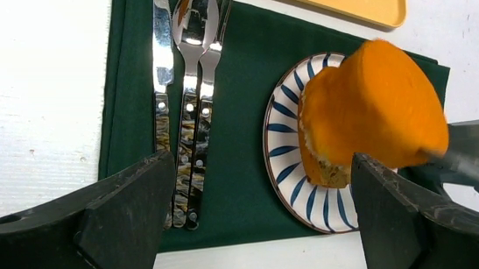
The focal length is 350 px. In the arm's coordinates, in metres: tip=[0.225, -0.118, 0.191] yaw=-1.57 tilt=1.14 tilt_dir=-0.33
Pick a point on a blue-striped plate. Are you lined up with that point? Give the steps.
Blue-striped plate: pixel (326, 209)
Where the gripper would land if it went straight down: (148, 166)
Offset right in the image ~ 0.187 m
Offset up in the image ~ -0.045 m
Image right, in the arm's axes = (cos(yaw), sin(yaw)) = (cos(-1.57), sin(-1.57)) = (0.001, -1.000)
Image up, in the arm's axes = (-sin(yaw), cos(yaw)) = (1.000, 0.001)
Move = offset right * image right + offset up * image up = 0.187 * (0.001, -1.000) + (-0.045) * (1.000, 0.001) = (-0.045, -0.187) m
Goal = tip + move = (0.225, -0.118) + (-0.045, -0.187) = (0.180, -0.305) m
Distance to move = sqrt((-0.045)**2 + (-0.187)**2) = 0.192 m
Lined up (within 0.02 m)? 0.192 >= 0.02, so no
